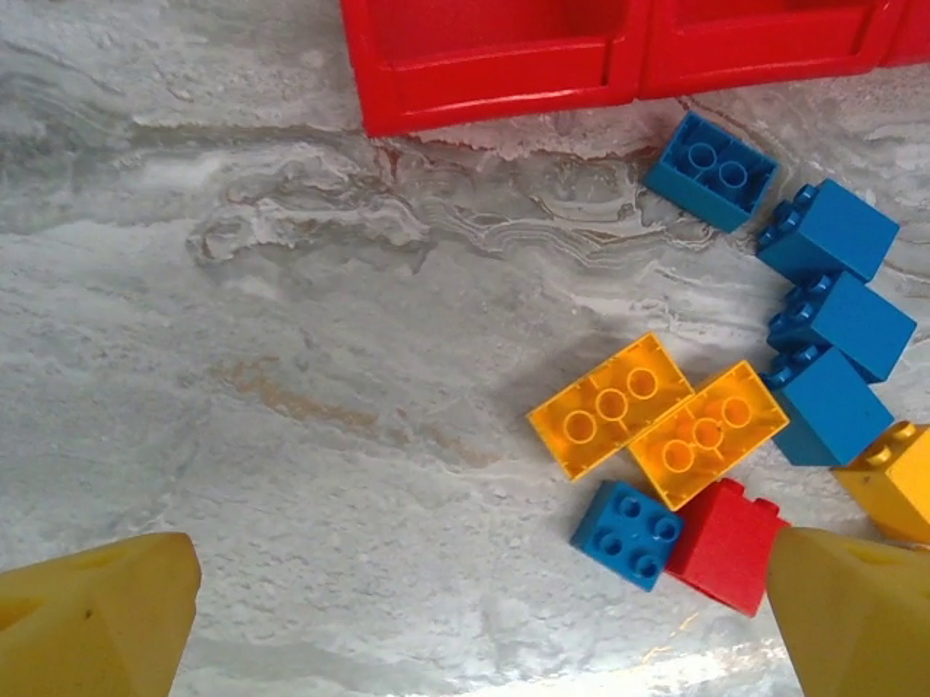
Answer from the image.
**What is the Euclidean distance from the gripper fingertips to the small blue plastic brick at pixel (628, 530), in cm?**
14.7 cm

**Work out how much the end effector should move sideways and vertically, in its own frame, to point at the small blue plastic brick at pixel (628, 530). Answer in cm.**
5.9 cm right, then 8.8 cm down

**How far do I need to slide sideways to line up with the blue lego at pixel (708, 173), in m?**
0.105 m right

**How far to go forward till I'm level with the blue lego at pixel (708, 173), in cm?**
20.1 cm

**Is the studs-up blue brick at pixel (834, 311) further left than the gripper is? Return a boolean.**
false

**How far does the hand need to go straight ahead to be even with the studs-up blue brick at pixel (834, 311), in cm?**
15.2 cm

